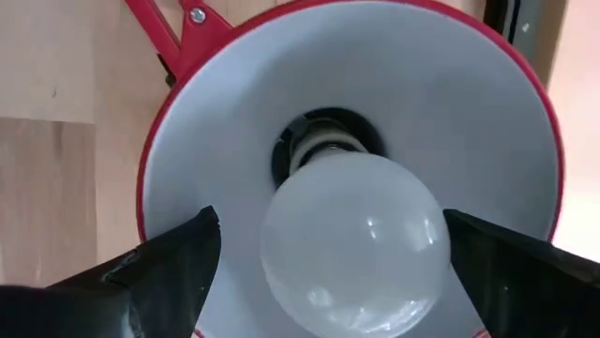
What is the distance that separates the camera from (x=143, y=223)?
0.285ft

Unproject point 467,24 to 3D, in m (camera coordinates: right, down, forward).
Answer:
(0.043, -0.039, 0.080)

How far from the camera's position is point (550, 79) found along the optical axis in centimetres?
31.4

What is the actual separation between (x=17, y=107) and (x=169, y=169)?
0.124 metres

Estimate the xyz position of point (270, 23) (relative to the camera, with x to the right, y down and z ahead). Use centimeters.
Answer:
(-0.9, -3.9, 7.9)

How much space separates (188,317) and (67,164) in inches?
5.36

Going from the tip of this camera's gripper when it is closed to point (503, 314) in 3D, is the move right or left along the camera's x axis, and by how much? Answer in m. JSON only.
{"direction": "right", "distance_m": 0.041}

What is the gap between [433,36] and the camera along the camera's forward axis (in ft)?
0.290

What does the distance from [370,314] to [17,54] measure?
199 mm

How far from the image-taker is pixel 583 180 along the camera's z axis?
1.207 feet

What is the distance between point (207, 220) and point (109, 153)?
0.114m

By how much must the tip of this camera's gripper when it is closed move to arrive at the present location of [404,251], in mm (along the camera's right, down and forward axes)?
(17, 3, -26)

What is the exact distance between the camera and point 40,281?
170 millimetres

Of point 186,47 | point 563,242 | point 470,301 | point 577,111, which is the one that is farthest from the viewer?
point 563,242

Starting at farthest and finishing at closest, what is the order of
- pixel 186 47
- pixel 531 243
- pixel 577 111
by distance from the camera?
1. pixel 577 111
2. pixel 186 47
3. pixel 531 243

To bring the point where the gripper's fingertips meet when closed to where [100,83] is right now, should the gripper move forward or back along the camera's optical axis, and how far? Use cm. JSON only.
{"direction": "forward", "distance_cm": 5.4}

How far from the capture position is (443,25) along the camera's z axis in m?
0.083

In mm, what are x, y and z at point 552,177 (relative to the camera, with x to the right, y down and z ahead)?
(78, 2, 95)

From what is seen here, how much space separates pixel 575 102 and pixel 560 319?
382 mm

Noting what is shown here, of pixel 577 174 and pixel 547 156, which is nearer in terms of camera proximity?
pixel 547 156

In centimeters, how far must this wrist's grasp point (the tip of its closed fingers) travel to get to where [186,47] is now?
11.1

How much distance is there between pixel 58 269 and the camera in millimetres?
172

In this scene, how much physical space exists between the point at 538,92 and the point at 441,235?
1.97 inches

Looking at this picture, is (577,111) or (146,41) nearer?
(146,41)

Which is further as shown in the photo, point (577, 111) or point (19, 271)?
point (577, 111)

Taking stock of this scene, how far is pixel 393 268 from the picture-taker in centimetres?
8.3

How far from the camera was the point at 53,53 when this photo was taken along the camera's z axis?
15.3 centimetres
